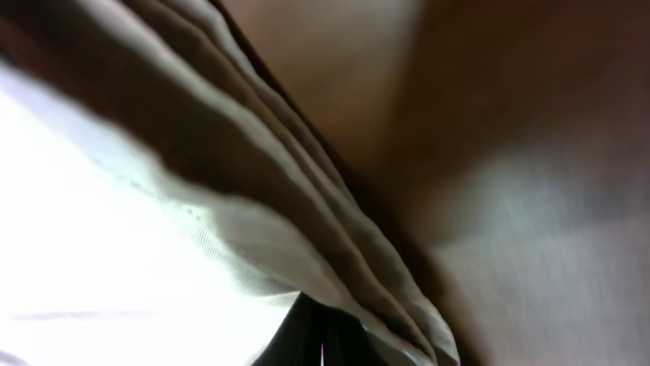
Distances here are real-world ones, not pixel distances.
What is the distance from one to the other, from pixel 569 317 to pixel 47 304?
0.659 feet

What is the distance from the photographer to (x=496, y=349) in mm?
92

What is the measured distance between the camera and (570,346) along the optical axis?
8.2 centimetres

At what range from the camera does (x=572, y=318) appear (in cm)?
7.6

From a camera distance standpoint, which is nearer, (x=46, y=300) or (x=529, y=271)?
(x=529, y=271)

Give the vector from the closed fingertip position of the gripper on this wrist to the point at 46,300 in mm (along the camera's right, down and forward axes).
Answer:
(-126, 19, 54)

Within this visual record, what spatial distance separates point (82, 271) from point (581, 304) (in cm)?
16.7

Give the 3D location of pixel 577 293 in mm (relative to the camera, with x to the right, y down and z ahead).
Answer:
(55, 24, 70)

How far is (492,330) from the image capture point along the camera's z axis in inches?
3.45

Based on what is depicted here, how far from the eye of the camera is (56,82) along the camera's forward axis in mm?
87

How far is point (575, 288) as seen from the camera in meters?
0.070

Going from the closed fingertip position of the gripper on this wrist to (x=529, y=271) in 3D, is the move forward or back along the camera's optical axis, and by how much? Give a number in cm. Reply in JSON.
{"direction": "back", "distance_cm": 2.3}

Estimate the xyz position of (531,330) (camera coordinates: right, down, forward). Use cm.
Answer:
(5.3, 3.8, 8.3)

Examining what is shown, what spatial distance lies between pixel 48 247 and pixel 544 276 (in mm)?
167

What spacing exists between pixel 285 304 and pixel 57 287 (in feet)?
0.359

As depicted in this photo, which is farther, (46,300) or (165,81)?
(46,300)

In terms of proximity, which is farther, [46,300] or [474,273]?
[46,300]

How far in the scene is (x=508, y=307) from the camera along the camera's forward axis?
0.263 feet

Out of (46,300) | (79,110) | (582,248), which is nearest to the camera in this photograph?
(582,248)

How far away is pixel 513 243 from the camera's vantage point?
0.068 m

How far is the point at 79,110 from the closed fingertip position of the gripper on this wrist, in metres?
0.086

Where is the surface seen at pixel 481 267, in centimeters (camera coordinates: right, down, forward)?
(3.7, 2.0, 7.5)

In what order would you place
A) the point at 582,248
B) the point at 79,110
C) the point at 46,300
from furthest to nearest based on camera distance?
the point at 46,300 > the point at 79,110 > the point at 582,248

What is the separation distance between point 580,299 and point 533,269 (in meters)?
0.013

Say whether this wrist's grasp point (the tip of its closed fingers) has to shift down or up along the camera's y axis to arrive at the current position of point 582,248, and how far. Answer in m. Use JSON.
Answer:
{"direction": "up", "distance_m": 0.022}

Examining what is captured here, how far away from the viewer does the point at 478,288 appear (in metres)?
0.079

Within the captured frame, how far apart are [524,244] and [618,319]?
2.9cm
